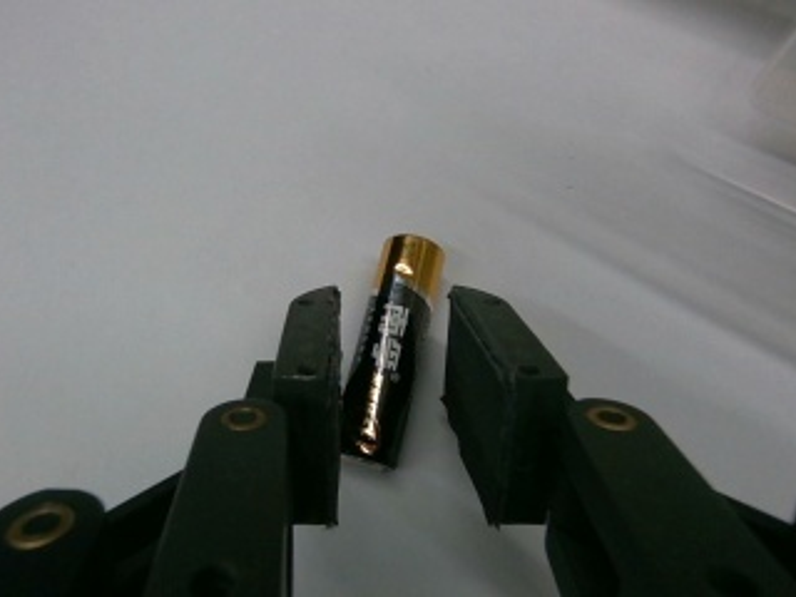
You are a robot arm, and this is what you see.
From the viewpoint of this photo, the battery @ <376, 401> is eleven centimetres away.
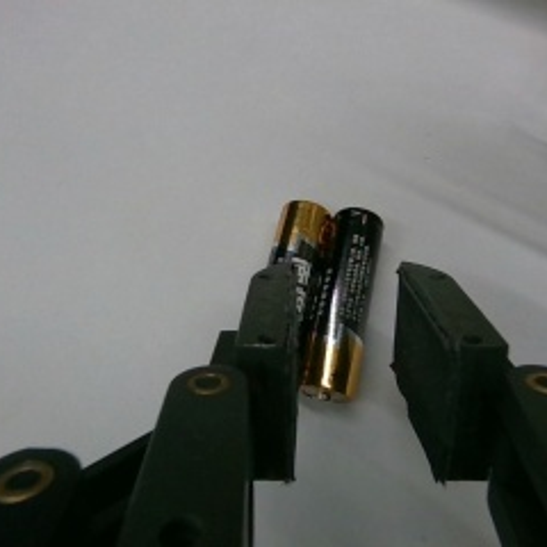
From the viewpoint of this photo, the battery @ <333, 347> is twelve centimetres away.
